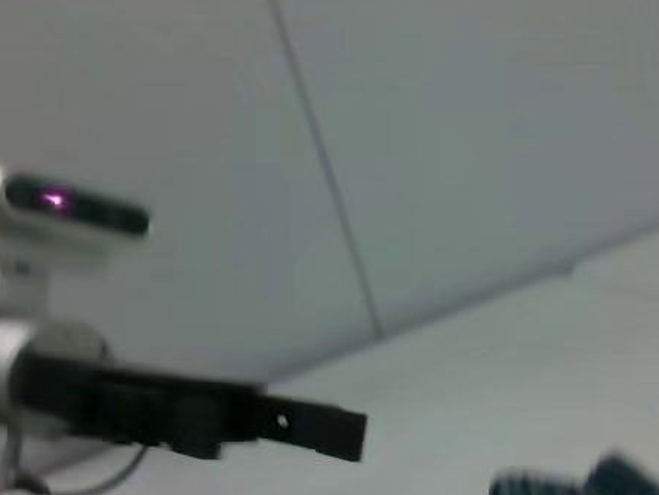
(1) Depth reading at point (372, 58), in m? No need to be exact.
Solution: In this image, the depth of point (372, 58) is roughly 0.82 m.
(2) Estimate, in the real 3D scene, the distance from point (273, 362) to point (348, 120). [m] No need to be exact.
Solution: From point (273, 362) to point (348, 120) it is 0.24 m.
(3) the depth at point (631, 171), in m? No need to be exact.
Solution: Along the camera's viewing axis, point (631, 171) is 0.92 m out.
(4) Estimate the camera's range to point (406, 172). [m] No need to be exact.
Solution: The scene depth at point (406, 172) is 0.86 m.
(5) How far does the camera sit from point (348, 120), in m? No need to be exact.
Solution: The z-distance from the camera to point (348, 120) is 0.83 m.
(6) Point (372, 58) and point (631, 171): distance, in m? No need to be exact.
Solution: A string stretched from point (372, 58) to point (631, 171) would measure 0.30 m.
(7) Determine whether point (273, 362) is positioned farther from the camera than point (181, 417).
Solution: yes
